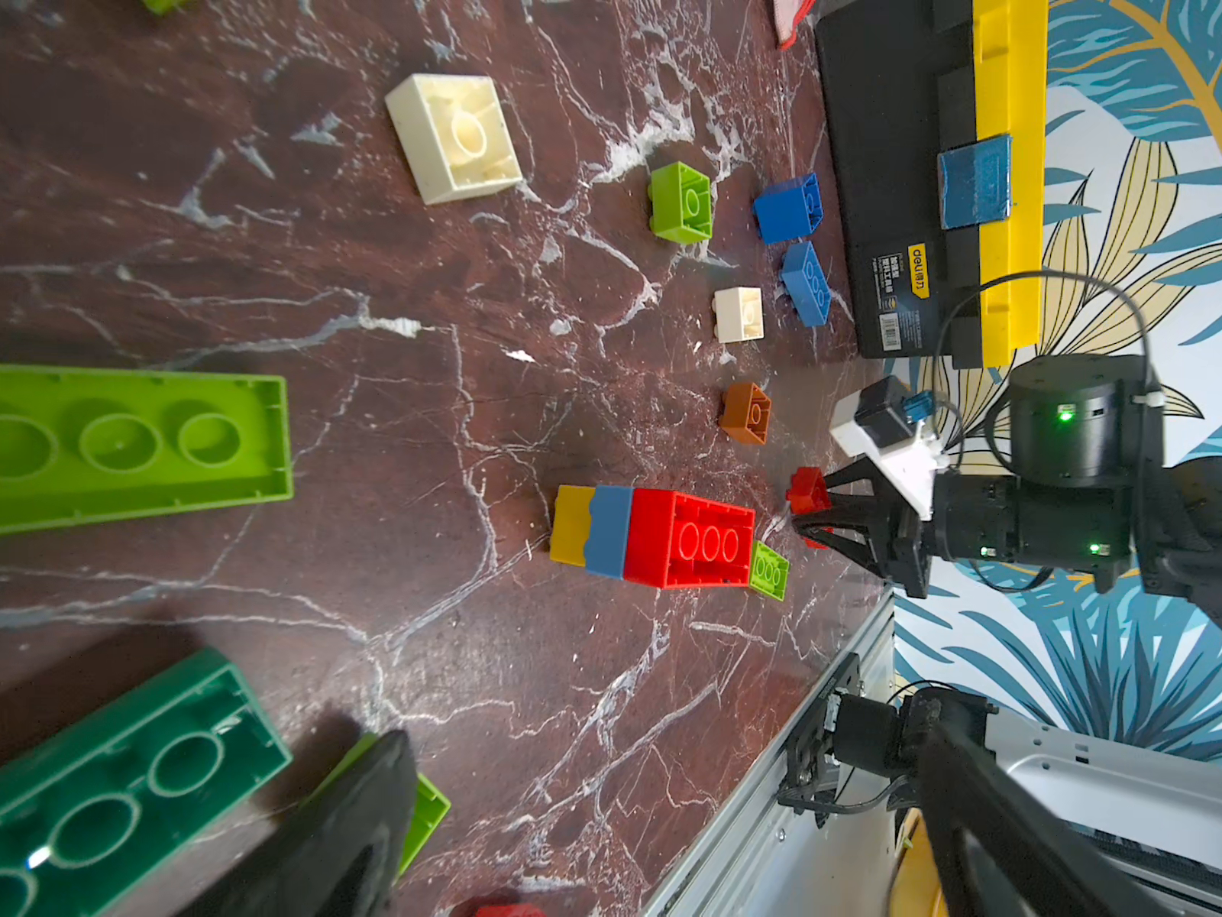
the red oblong plastic brick at 692,539 width (real) - 3.1 centimeters
measured depth of the red oblong plastic brick at 692,539 - 19.3 centimeters
